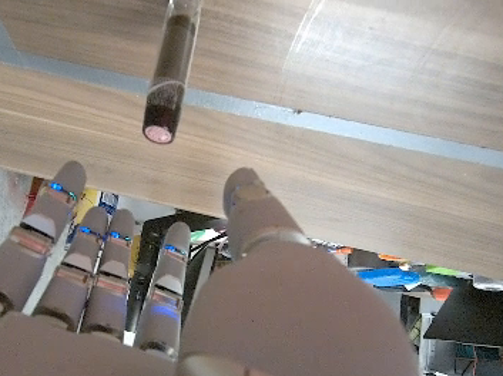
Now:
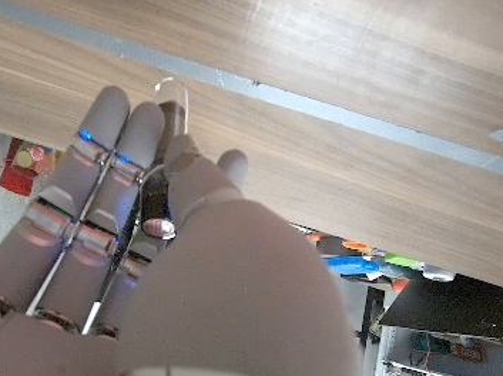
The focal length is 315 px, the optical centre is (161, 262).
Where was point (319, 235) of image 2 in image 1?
[352, 249]
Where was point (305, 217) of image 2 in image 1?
[342, 235]
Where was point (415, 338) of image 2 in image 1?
[459, 345]
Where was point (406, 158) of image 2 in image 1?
[467, 175]
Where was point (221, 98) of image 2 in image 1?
[257, 129]
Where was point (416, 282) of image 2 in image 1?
[461, 291]
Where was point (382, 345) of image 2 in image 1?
[422, 354]
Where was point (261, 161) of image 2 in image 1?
[296, 186]
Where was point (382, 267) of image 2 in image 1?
[422, 277]
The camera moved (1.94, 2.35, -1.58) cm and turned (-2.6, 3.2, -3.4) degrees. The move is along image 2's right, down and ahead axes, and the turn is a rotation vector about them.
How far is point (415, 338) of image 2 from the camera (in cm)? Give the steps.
Match in image 1: (459, 345)
Lens distortion: small, but non-square pixels can throw off triangulation
Depth ~ 213.9 cm
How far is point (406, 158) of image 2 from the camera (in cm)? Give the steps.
Match in image 1: (467, 175)
Lens distortion: small, but non-square pixels can throw off triangulation
Depth ~ 29.5 cm
